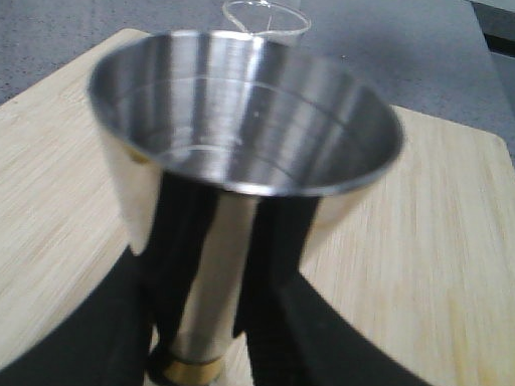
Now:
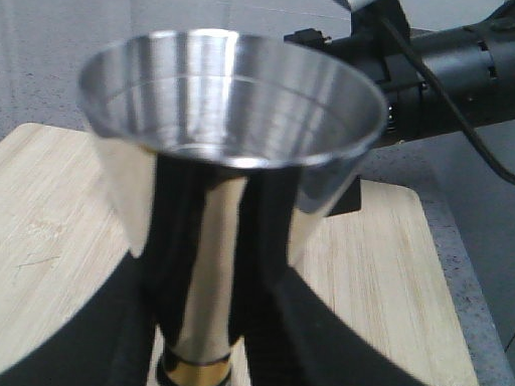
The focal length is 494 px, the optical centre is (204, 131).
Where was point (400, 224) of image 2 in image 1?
[485, 160]
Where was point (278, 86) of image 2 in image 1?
moved
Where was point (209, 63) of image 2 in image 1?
moved
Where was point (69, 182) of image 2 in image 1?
hidden
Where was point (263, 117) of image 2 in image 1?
moved
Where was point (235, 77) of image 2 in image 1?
moved
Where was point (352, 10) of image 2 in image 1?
moved
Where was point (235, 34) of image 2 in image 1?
moved
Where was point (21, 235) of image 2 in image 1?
hidden
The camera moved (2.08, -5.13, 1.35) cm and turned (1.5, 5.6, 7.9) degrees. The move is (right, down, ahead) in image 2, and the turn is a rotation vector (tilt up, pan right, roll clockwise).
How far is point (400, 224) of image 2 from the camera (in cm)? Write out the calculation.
Match in image 1: (485, 160)
Lens distortion: small
With the camera's turn undone = (485, 160) rotated by (-1.5, -5.6, -7.9) degrees = (427, 137)
Parallax in y = 137 - 224 = -87 px
Pixels from centre = 137 - 131 = 6 px
Depth = (focal length * move down - pixels from centre * move ahead) / parallax = (494 * (-5.13) - 6 * 1.35) / (-87) = (-2534.22 - 8.1) / (-87) = -2542.32 / (-87) = 29.2 cm
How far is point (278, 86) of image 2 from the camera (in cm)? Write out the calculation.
Match in image 1: it moved, so can't triangulate
Depth by eye: about 9.5 cm
